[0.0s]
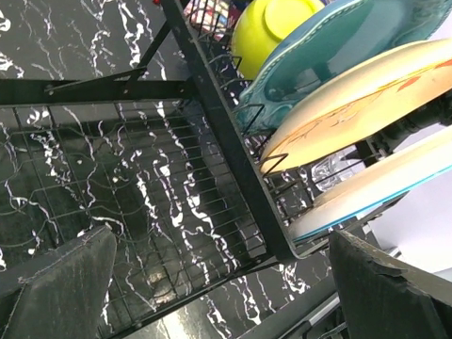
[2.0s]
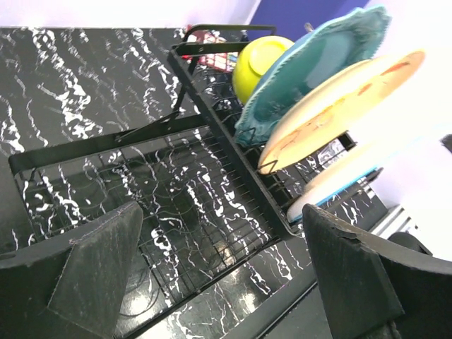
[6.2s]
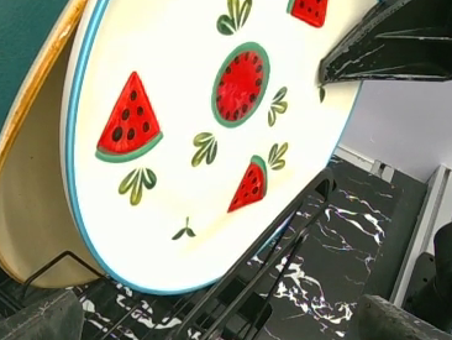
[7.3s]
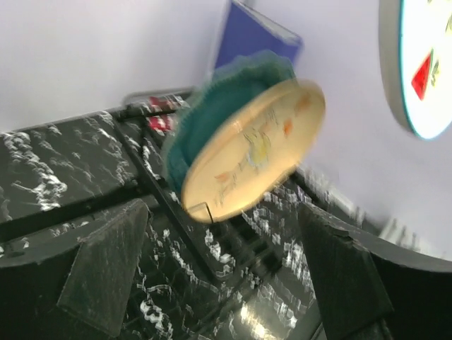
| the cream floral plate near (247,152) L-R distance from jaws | Right: 2.5 cm. |
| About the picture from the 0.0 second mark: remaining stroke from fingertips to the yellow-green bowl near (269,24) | 25.4 cm. |
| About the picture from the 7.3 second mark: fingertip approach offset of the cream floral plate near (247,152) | 14.8 cm. |
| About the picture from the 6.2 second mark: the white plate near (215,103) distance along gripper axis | 11.5 cm. |
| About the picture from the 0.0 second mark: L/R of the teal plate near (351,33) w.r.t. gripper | Right. |
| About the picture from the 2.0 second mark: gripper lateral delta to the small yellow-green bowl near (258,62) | Right: 4.0 cm. |
